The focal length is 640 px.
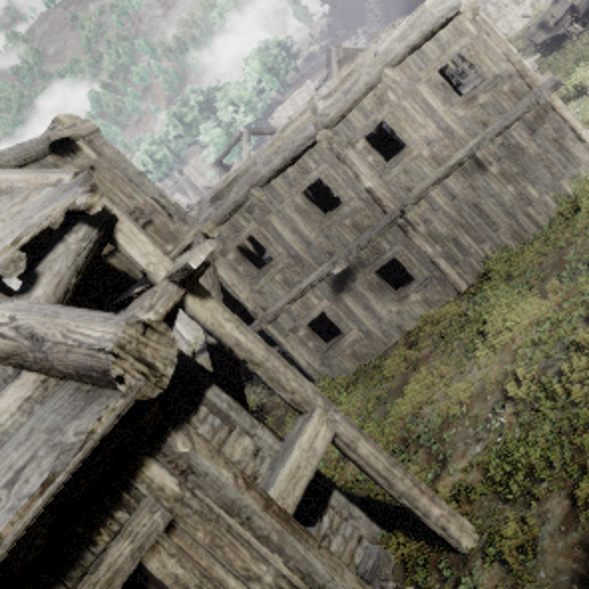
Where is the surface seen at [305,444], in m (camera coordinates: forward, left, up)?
(8.79, -0.19, -1.89)

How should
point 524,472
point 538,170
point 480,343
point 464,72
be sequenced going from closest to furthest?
point 524,472 < point 480,343 < point 538,170 < point 464,72

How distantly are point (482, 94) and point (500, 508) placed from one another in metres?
8.73

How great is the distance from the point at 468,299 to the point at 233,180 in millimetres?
7337

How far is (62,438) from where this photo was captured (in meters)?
4.36

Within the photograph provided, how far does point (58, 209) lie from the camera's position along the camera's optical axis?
24.7 ft

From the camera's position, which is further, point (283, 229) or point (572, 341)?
point (283, 229)

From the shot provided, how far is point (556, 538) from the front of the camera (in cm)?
875

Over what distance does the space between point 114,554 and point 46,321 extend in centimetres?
169

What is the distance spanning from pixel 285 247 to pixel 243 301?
6.15 ft

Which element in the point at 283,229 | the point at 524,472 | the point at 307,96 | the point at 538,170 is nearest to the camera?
the point at 524,472

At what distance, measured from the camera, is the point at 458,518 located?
32.1 feet

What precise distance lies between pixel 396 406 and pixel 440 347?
1.90 metres

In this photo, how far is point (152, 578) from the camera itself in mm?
5063

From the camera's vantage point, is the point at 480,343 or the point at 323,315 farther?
the point at 323,315

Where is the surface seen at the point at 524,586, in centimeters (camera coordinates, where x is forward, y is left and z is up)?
(864, -302, -368)

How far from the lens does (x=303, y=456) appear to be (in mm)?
8717

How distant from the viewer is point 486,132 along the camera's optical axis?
14123mm

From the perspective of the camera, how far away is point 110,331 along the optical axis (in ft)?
15.0

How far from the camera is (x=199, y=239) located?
456 inches

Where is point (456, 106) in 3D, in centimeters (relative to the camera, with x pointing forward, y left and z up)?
(1396, -377, 439)

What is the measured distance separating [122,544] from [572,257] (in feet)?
36.0

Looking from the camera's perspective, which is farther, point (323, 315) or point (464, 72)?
point (464, 72)
